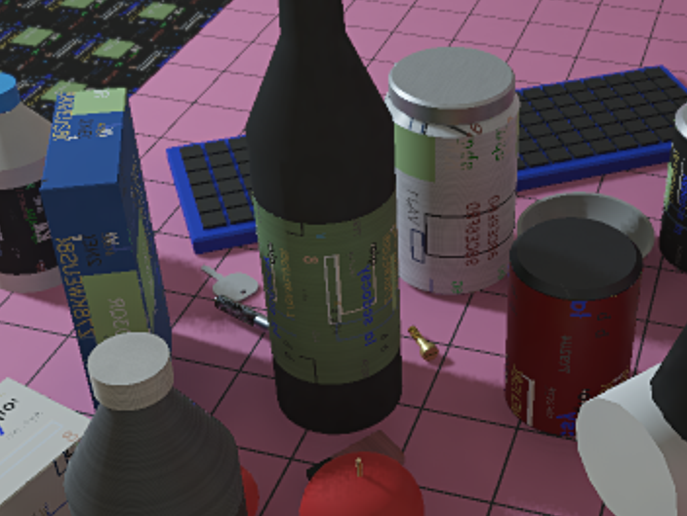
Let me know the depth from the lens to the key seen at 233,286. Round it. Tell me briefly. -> It's about 79 centimetres away.
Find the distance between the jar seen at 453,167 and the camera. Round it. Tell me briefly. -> About 71 centimetres from the camera.
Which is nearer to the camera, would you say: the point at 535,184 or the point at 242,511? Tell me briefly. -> The point at 242,511 is the nearer one.
